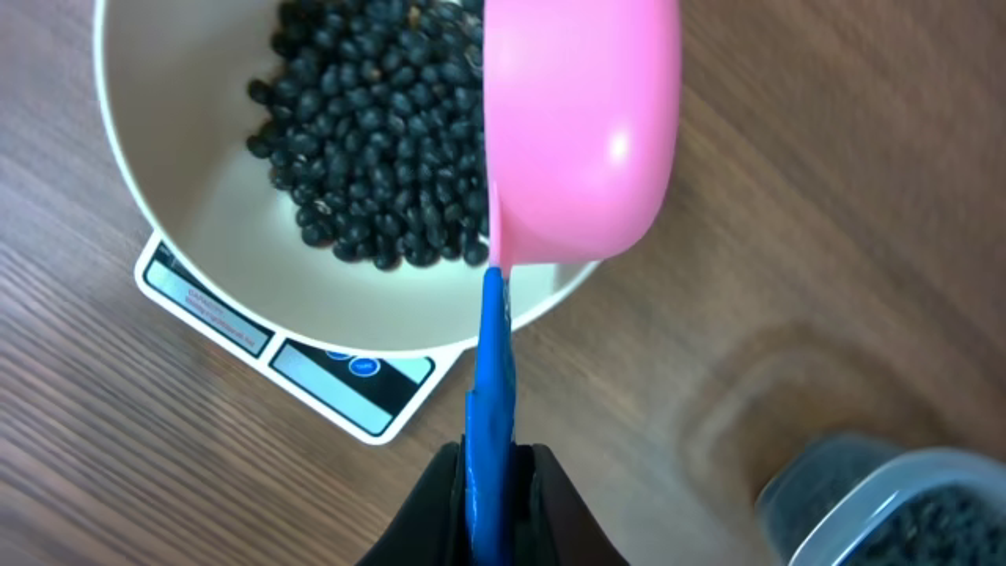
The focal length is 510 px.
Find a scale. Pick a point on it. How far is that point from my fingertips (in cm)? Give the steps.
Where the fingertips would meet: pixel (496, 469), depth ≈ 9.5 cm
Scale: pixel (365, 392), depth ≈ 25.7 cm
Forward = object depth - fingertip depth = 25.7 - 9.5 = 16.2 cm
Right of the fingertips ≈ -6.7 cm
Down from the fingertips ≈ 2.1 cm
Distance = √(forward² + right² + down²) = √(16.2² + (-6.7)² + 2.1²) = 17.7 cm
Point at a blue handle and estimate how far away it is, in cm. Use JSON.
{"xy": [494, 425], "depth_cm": 7.5}
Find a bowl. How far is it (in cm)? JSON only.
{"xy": [183, 52], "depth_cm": 17.0}
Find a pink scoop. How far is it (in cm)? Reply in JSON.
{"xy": [582, 65], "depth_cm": 9.6}
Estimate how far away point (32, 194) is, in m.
0.25
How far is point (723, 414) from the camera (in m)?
0.28
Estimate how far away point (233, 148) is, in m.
0.20
